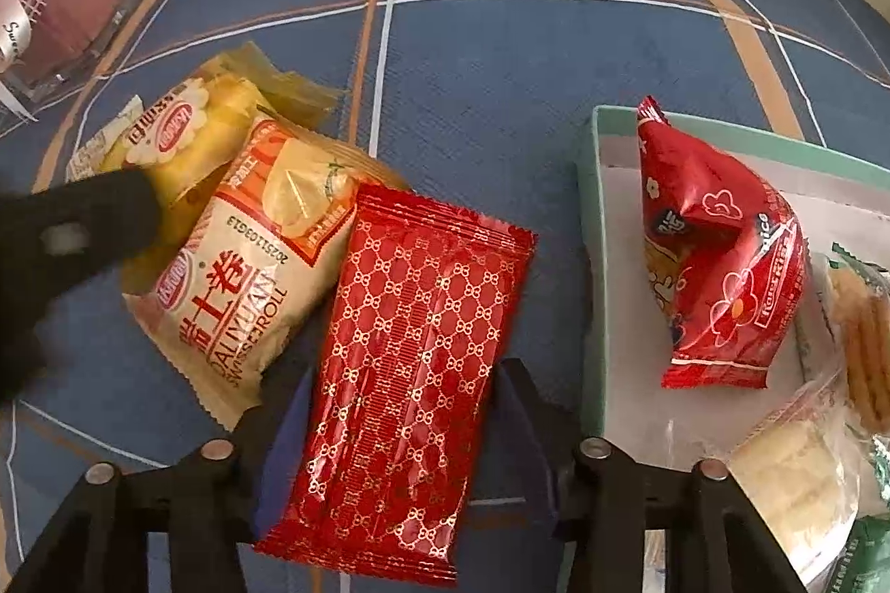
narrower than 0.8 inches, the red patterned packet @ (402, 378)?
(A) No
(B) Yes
A
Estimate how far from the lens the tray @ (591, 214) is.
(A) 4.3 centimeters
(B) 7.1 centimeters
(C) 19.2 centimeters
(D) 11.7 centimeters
D
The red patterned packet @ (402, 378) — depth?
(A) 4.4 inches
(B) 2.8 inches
A
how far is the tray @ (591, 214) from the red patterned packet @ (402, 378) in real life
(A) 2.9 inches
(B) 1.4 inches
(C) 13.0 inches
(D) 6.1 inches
A
